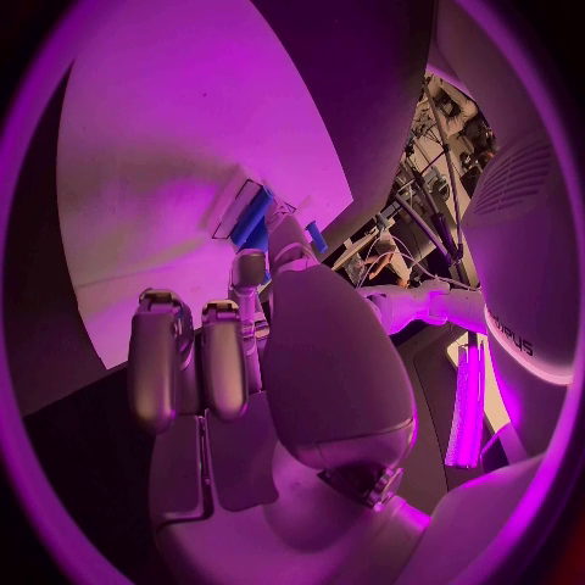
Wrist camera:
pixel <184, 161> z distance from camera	7.4 centimetres.
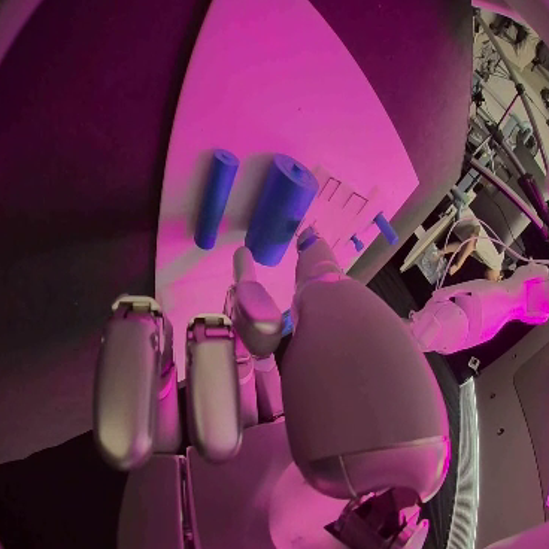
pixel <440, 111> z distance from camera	17.5 centimetres.
